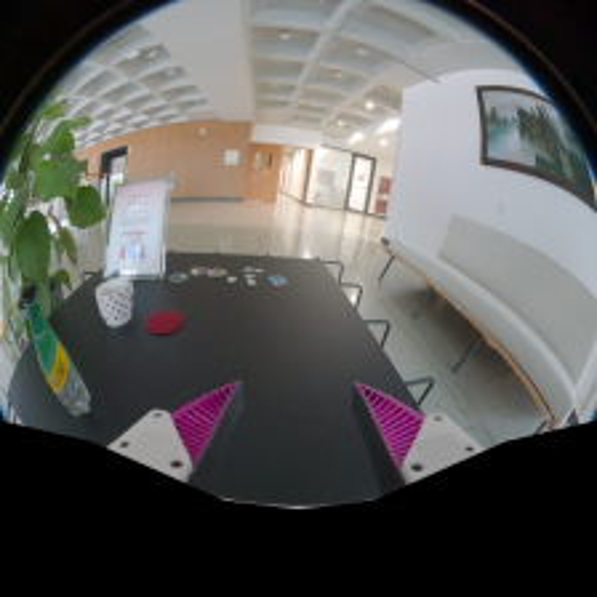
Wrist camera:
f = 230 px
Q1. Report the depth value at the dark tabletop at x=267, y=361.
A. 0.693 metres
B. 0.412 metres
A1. B

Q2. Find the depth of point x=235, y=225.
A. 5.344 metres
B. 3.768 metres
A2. B

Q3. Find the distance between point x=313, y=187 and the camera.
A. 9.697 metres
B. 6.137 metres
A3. B

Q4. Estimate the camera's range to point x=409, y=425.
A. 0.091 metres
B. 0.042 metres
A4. A

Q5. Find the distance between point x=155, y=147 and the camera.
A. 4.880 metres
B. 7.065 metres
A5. A

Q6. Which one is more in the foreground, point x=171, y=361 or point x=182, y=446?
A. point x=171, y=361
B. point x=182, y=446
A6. B

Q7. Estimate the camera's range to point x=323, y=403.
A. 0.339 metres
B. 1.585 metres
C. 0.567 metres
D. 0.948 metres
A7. A

